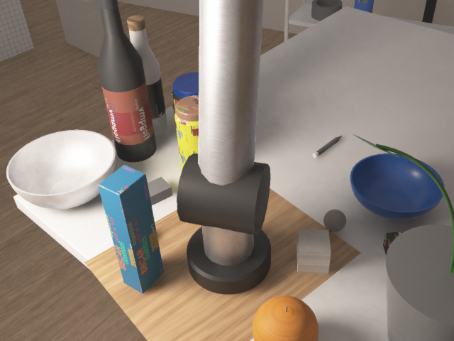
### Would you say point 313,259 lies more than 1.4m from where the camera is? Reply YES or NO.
NO.

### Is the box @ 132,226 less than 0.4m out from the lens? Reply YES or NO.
NO.

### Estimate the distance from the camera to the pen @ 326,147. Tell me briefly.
It's about 0.949m away.

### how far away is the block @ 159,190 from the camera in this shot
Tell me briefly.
Maybe 0.856m.

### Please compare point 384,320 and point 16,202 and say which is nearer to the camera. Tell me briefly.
Looks like point 384,320.

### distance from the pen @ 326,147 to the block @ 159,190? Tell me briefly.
Just about 0.323m.

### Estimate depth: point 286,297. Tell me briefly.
I'd estimate 0.620m.

